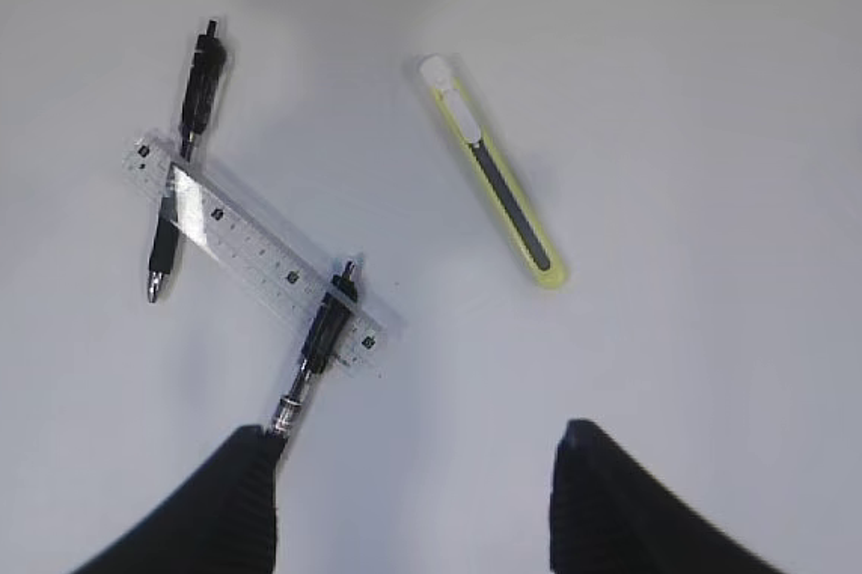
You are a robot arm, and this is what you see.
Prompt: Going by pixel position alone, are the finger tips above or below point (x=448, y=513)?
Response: Above

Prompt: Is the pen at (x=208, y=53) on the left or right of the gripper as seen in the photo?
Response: Left

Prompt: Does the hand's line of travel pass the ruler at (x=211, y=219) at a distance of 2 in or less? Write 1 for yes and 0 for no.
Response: 0

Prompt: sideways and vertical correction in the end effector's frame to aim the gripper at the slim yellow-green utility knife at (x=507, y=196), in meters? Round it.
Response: Right by 0.05 m, down by 0.03 m

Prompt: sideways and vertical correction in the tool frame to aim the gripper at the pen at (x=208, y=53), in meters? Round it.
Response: Left by 0.09 m, up by 0.03 m

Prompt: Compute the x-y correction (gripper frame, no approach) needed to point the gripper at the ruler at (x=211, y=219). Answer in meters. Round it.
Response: Left by 0.09 m, down by 0.05 m

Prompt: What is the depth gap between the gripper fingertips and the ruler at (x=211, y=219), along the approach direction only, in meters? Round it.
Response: Approx. 0.25 m

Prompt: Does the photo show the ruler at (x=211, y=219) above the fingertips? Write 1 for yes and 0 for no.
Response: 1

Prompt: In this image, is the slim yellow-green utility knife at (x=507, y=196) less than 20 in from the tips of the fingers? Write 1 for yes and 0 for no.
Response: 1

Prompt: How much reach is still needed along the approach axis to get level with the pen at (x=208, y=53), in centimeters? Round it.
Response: Approx. 29 cm

